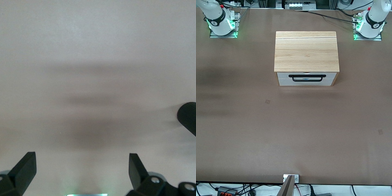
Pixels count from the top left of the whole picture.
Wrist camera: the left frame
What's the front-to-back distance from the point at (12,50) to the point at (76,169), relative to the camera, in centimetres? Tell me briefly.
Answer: Approximately 15.6 centimetres.
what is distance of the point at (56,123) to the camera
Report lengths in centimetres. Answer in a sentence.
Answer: Its depth is about 56.4 centimetres.
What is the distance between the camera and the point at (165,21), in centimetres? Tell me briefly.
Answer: 48.3 centimetres, roughly.
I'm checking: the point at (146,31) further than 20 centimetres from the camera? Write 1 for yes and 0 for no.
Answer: 1
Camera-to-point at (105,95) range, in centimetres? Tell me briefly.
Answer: Estimated at 54.4 centimetres.
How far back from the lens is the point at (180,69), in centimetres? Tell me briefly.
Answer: Close to 53.4 centimetres.
